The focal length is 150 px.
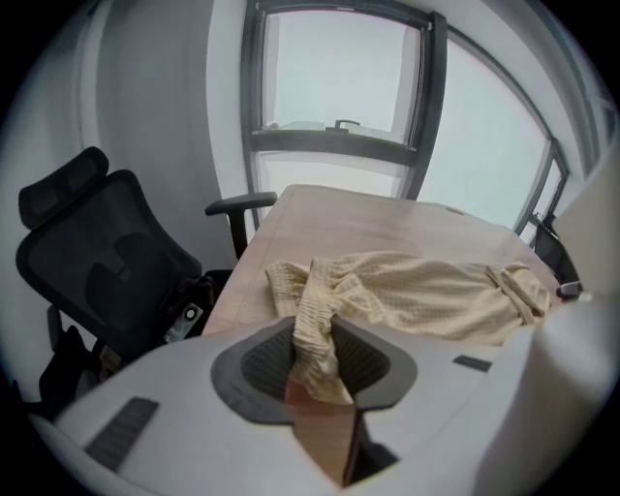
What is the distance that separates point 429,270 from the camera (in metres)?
0.154

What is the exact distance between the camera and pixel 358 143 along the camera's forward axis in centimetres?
62.3

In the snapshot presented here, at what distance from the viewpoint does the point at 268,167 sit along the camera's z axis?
2.489ft

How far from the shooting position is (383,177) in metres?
0.744

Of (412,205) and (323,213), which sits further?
(412,205)

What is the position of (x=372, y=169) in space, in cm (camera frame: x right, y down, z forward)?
(34.1, -43.3, 71.9)

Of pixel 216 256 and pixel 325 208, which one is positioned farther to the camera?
pixel 216 256

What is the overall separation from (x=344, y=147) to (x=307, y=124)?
231 mm

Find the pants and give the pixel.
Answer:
(426, 296)

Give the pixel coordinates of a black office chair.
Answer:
(98, 261)

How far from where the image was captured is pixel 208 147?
1.332 ft

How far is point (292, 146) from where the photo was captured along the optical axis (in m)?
0.658

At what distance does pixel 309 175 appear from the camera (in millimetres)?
782

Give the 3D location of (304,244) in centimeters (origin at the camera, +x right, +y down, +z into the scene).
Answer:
(-1.1, -0.4, 24.7)

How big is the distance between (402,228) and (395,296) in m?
0.228

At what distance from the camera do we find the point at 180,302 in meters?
0.424

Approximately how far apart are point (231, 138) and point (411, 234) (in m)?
0.757

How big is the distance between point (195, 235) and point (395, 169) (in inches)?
45.77

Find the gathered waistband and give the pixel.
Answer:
[315,319]
